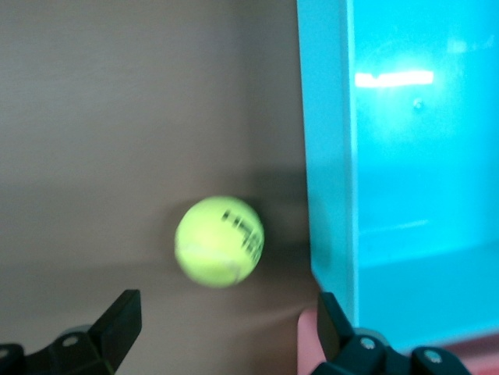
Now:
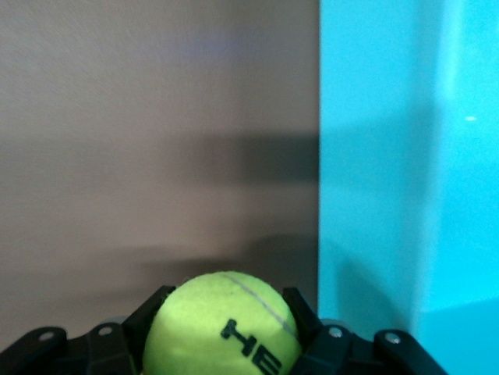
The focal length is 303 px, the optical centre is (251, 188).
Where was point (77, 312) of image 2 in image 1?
[152, 236]
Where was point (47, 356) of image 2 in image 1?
on the gripper
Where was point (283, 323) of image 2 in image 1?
moved
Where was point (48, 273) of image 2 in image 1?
[135, 206]
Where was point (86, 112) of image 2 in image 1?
[159, 97]
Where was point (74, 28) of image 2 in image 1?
[153, 45]
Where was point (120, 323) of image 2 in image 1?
on the gripper
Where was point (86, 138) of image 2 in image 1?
[160, 114]
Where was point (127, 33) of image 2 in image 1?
[185, 45]
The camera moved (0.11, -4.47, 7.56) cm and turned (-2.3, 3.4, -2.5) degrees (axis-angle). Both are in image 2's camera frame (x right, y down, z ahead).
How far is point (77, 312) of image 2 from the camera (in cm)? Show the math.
Match in image 1: (152, 236)
Lens distortion: small
Without the rotation = (152, 236) rotated by (2.3, -3.4, 2.5) degrees = (130, 220)
Parallax in y = 220 - 312 = -92 px
Pixels from centre = 220 - 188 = 32 px
Depth = (focal length × move down - pixels from centre × move ahead) / parallax = (303 × (-4.47) - 32 × 7.56) / (-92) = (-1354.41 - 241.92) / (-92) = -1596.33 / (-92) = 17.4 cm
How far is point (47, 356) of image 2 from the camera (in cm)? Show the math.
Match in image 1: it moves with the camera, so can't triangulate
Depth by eye ≈ 9.6 cm
